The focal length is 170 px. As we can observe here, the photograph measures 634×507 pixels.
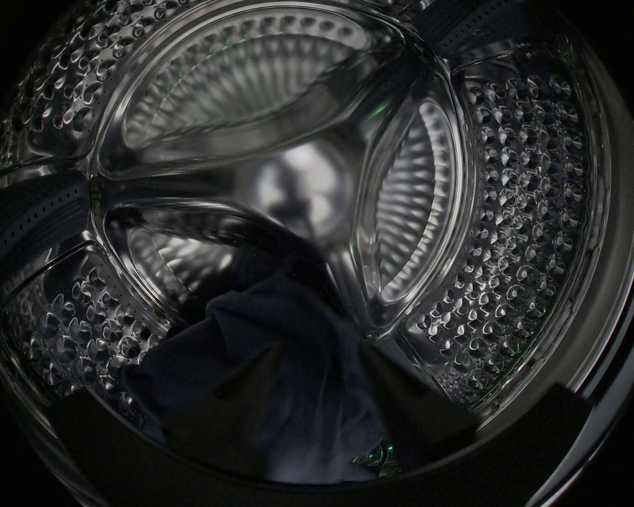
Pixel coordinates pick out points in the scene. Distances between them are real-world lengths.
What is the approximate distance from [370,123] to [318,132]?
5.1 centimetres

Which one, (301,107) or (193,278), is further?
(193,278)

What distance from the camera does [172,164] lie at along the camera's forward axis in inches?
4.69

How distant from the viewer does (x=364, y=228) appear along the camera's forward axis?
0.172 m

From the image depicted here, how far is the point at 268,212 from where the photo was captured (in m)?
0.148

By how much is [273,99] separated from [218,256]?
163 mm

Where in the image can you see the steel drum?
[514, 199]

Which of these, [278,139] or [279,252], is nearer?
[278,139]

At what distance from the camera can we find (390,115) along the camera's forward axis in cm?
13.2

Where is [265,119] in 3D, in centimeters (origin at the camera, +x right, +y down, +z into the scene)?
(-4.2, -10.9, 11.4)

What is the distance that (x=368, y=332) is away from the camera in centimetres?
23.9

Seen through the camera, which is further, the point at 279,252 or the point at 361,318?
the point at 361,318

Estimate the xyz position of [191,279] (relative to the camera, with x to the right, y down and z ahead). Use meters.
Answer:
(-0.149, 0.031, 0.174)

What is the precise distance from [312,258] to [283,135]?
11.7 centimetres

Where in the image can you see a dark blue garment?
(283, 343)

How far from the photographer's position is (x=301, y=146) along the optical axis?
128 mm

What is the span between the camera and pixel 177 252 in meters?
0.160

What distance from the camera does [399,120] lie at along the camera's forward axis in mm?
140
